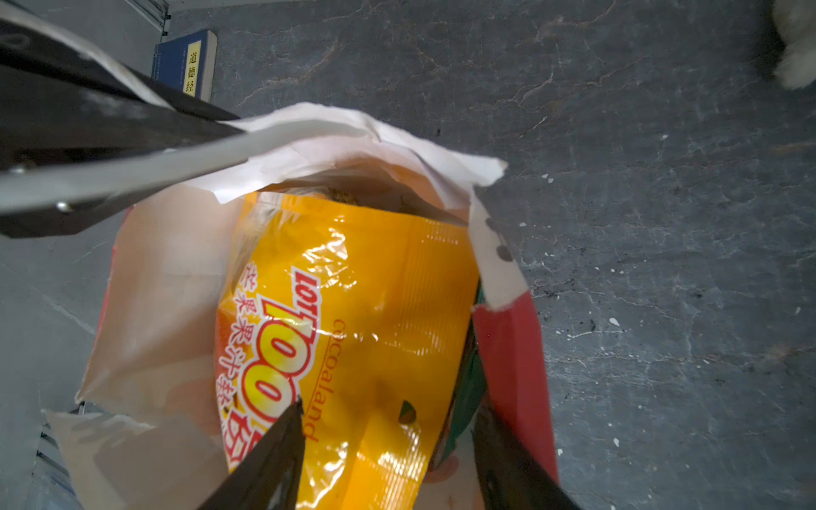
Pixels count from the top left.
- gripper advance to level with the orange packet at (353, 287): 3.0 centimetres.
- Vertical direction from the tool axis to the orange packet at (353, 287) in wrist view: Up.
- the orange packet at (353, 287) lateral offset from jaws: 1.3 centimetres to the left.
